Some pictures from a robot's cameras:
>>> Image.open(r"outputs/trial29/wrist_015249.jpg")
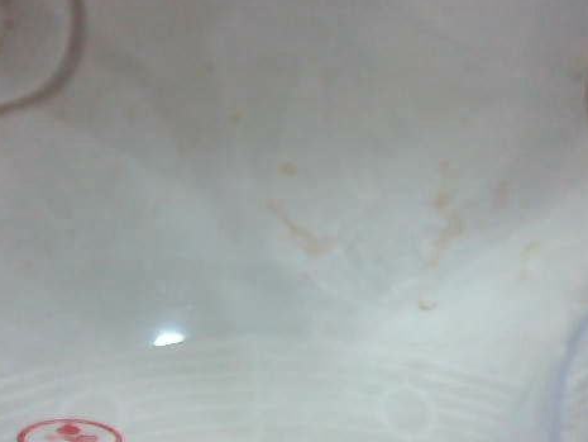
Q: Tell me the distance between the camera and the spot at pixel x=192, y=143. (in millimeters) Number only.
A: 87
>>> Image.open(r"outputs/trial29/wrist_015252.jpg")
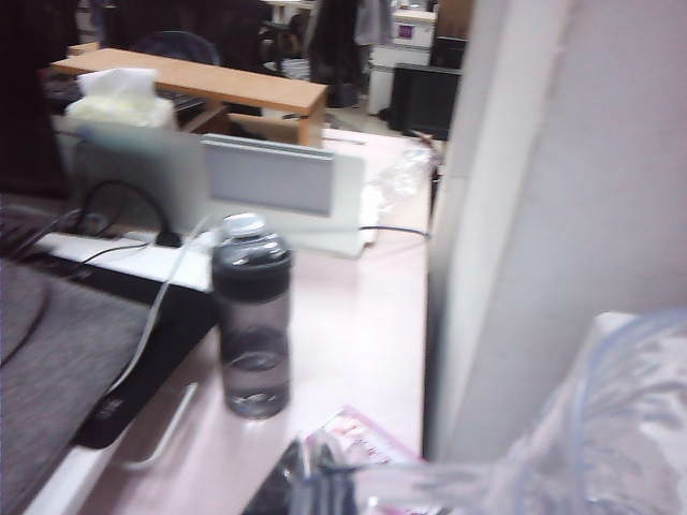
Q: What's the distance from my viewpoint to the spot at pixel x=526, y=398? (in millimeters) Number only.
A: 442
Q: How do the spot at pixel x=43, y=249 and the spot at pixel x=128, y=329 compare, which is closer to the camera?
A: spot at pixel x=128, y=329
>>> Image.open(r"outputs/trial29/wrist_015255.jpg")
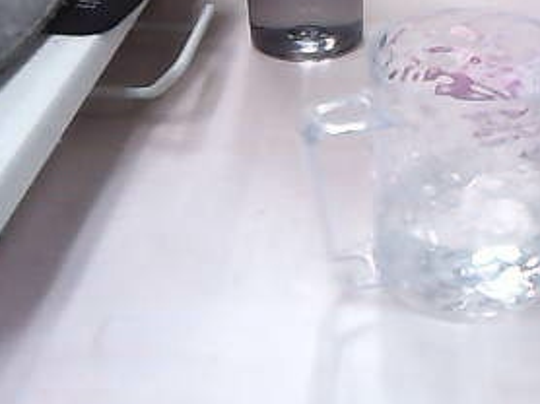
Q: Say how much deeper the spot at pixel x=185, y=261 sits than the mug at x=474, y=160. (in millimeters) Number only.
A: 88
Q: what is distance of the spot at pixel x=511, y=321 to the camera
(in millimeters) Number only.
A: 335
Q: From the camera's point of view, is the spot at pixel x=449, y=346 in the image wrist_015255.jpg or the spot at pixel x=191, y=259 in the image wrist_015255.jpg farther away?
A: spot at pixel x=191, y=259 in the image wrist_015255.jpg
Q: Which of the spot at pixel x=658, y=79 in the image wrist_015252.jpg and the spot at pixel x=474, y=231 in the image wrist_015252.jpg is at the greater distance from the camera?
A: spot at pixel x=474, y=231 in the image wrist_015252.jpg
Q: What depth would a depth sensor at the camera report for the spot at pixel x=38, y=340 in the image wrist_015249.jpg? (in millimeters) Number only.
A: 120
